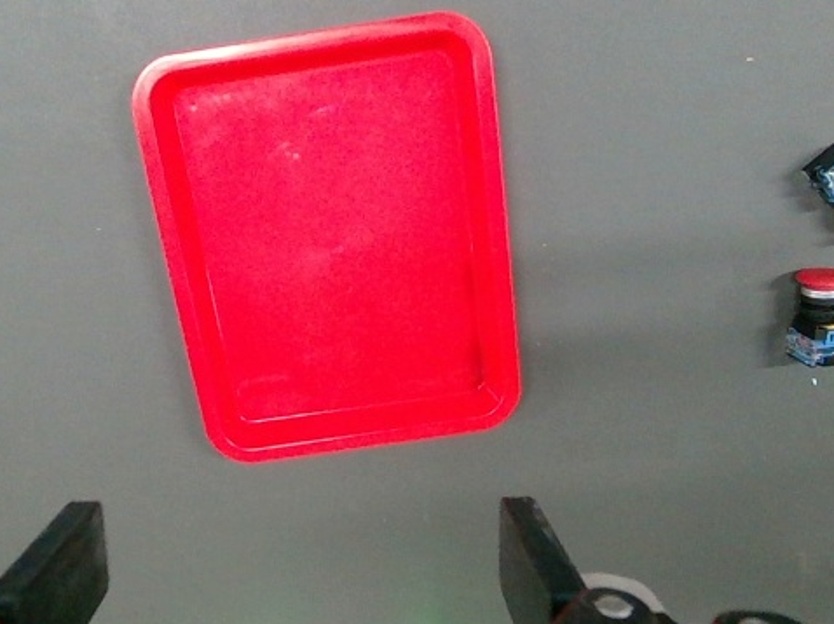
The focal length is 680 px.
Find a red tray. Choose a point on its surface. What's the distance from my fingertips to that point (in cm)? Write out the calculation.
Where the fingertips would meet: pixel (304, 543), depth ≈ 16.4 cm
Red tray: pixel (334, 236), depth ≈ 54.9 cm
Ahead = object depth - fingertip depth = 54.9 - 16.4 = 38.5 cm
Right of the fingertips ≈ 0.0 cm
Down from the fingertips ≈ -10.4 cm
Straight-line distance = √(ahead² + right² + down²) = √(38.5² + 0.0² + (-10.4)²) = 39.9 cm
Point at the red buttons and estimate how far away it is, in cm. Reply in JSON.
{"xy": [822, 316], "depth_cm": 54.9}
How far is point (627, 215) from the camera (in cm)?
54.9
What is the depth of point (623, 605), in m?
0.103
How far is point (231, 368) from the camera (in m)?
0.579
